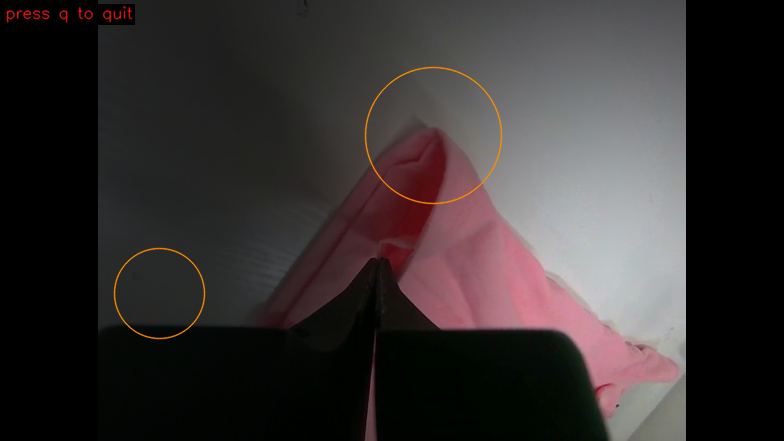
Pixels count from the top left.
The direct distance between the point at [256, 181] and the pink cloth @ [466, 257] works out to 0.119 m.
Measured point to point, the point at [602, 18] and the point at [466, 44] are 0.090 m apart.
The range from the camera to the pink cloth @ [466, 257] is 0.203 m.
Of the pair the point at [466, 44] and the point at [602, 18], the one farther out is the point at [602, 18].
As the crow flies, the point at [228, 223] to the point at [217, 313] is 0.044 m.
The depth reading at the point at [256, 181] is 0.139 m.
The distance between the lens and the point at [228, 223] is 0.141 m.
